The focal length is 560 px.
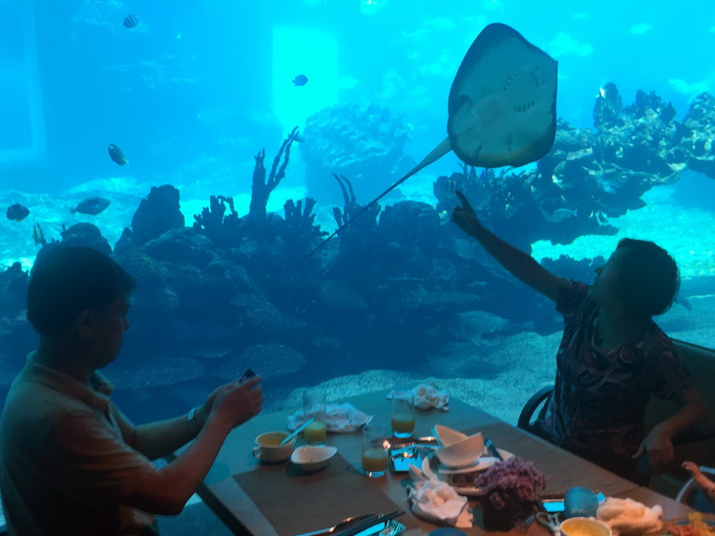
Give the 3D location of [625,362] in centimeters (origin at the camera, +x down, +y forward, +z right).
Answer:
(43, 247, 120)

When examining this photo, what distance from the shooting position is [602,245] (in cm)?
1898

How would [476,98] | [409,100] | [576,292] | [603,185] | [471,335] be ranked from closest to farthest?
[576,292], [476,98], [471,335], [603,185], [409,100]

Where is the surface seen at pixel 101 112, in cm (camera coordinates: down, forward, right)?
(-1019, 3712, -1683)

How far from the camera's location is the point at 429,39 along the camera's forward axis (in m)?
48.7

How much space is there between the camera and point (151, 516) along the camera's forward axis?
1.71m

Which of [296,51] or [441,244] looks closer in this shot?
[441,244]

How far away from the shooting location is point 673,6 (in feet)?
179

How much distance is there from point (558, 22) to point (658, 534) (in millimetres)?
62981

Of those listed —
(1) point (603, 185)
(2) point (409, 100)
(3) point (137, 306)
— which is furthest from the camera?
(2) point (409, 100)

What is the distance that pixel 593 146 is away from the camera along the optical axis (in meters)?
12.2

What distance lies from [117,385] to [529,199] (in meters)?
7.63

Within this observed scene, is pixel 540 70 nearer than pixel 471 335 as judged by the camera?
Yes

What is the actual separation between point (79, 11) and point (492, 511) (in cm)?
4337

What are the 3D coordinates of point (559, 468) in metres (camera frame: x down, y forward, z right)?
(0.76, 2.08, 0.77)

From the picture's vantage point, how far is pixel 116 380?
6.79 meters

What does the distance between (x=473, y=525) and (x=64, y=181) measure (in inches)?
1490

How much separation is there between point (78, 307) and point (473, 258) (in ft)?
27.5

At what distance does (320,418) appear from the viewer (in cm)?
243

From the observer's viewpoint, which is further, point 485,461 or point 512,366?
point 512,366

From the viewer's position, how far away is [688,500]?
2.14 metres

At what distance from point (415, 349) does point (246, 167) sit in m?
30.0

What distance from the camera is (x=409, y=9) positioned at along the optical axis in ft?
165
